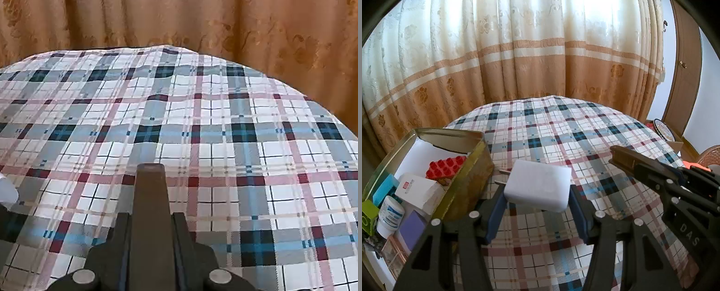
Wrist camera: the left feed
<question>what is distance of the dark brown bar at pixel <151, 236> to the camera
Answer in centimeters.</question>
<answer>10.2 cm</answer>
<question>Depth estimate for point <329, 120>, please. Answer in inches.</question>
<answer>9.7 in</answer>
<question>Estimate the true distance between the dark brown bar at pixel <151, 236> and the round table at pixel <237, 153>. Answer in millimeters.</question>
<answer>136 mm</answer>
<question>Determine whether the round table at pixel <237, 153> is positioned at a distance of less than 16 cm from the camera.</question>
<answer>nope</answer>
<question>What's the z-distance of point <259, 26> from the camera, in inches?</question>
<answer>19.8 in</answer>
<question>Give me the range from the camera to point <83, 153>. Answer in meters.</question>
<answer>0.228 m</answer>
